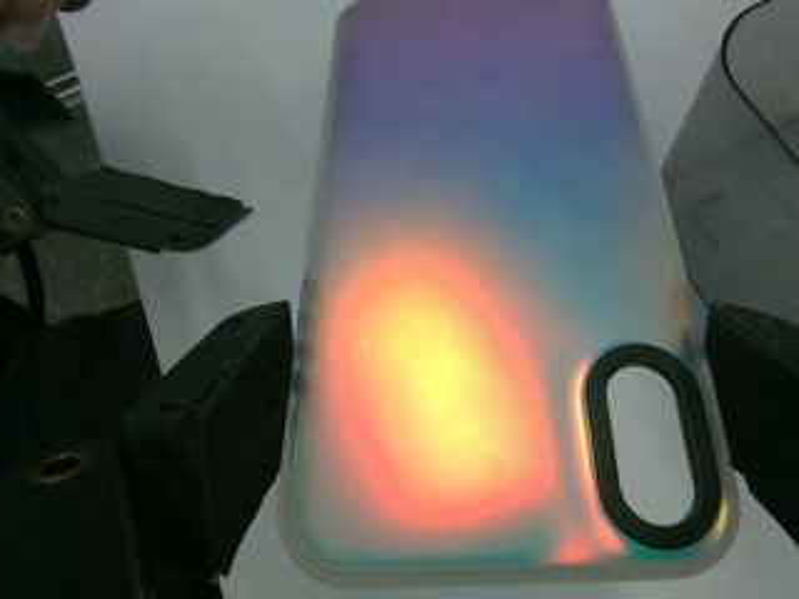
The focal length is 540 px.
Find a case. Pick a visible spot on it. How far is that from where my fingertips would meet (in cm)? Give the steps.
Where the fingertips would meet: at (491, 330), depth ≈ 11.2 cm
Case: at (483, 238), depth ≈ 9.5 cm
Ahead = object depth - fingertip depth = 9.5 - 11.2 = -1.7 cm
Right of the fingertips ≈ -0.3 cm
Down from the fingertips ≈ -1.7 cm
Straight-line distance = √(ahead² + right² + down²) = √((-1.7)² + (-0.3)² + (-1.7)²) = 2.4 cm
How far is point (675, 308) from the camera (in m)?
0.088
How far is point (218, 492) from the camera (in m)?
0.064
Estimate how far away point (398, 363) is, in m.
0.084
